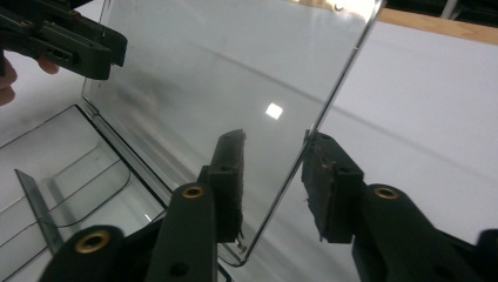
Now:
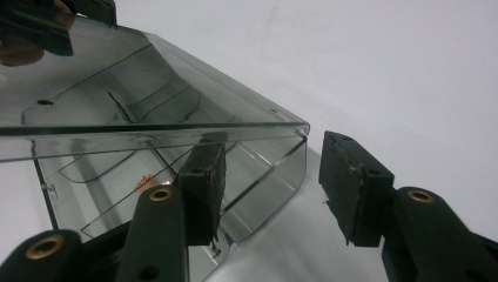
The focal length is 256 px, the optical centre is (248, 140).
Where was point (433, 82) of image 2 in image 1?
[387, 146]
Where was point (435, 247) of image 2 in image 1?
on the gripper
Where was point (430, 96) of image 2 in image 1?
[383, 165]
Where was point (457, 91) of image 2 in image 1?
[411, 157]
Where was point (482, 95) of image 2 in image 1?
[435, 164]
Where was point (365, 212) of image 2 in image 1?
on the gripper
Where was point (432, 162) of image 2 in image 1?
hidden
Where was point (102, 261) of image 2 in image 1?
on the gripper
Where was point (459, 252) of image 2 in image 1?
on the gripper
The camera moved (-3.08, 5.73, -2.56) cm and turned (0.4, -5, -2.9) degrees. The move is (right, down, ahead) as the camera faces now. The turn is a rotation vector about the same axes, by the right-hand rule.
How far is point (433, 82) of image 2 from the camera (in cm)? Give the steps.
Same point in image 1: (387, 146)
Lens distortion: small
Without the rotation = (387, 146) rotated by (-0.4, 5, 2.9) degrees = (417, 156)
Parallax in y = 156 - 82 = 74 px
Pixels from centre = 156 - 140 = 16 px
Depth = (focal length * move down - pixels from centre * move ahead) / parallax = (256 * 5.73 - 16 * (-2.56)) / 74 = (1466.88 - (-40.96)) / 74 = 1507.84 / 74 = 20.4 cm
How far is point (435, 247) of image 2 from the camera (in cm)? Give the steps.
Same point in image 1: it moves with the camera, so can't triangulate
Depth ~ 5.1 cm
